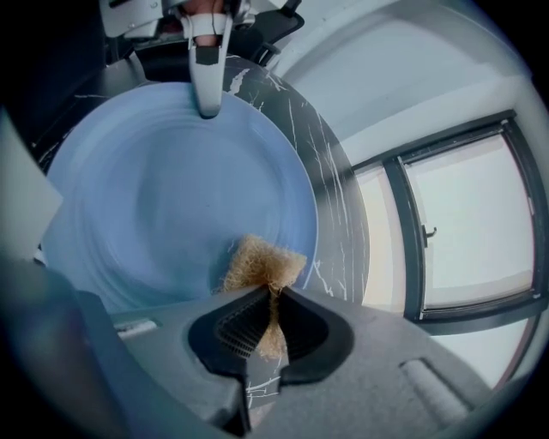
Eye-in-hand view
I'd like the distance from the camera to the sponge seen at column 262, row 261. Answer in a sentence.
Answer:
The sponge seen at column 262, row 261 sits 0.112 metres from the camera.
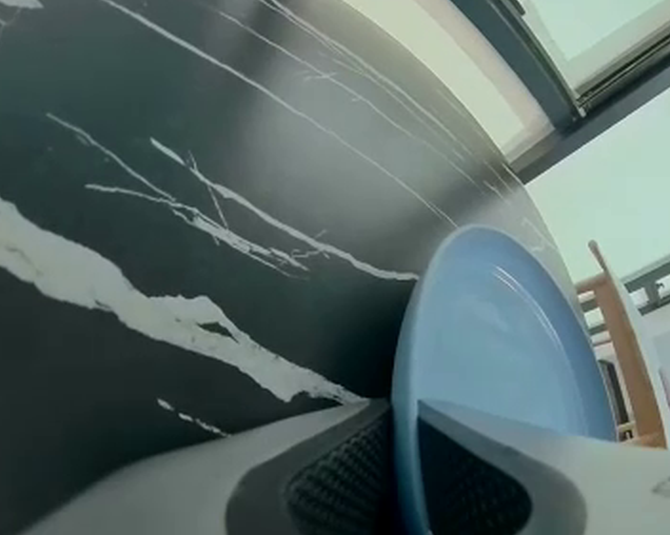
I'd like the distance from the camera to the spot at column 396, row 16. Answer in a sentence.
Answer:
The spot at column 396, row 16 sits 0.584 metres from the camera.
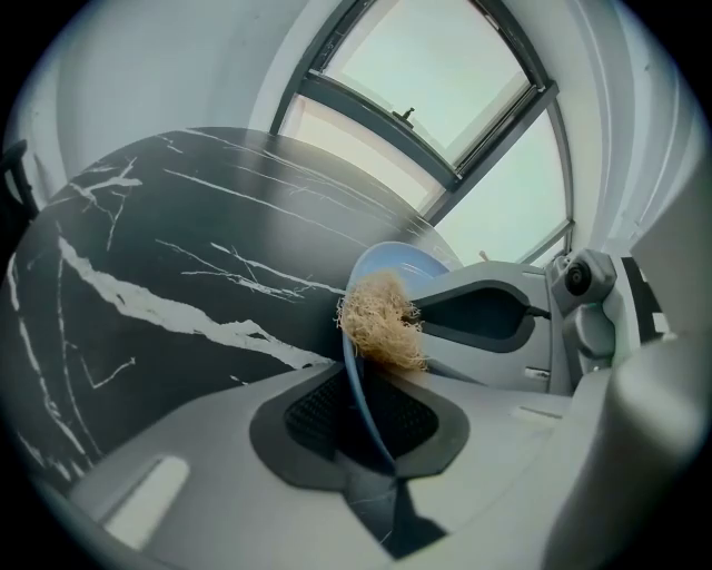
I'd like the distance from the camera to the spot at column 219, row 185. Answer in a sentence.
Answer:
The spot at column 219, row 185 sits 0.143 metres from the camera.
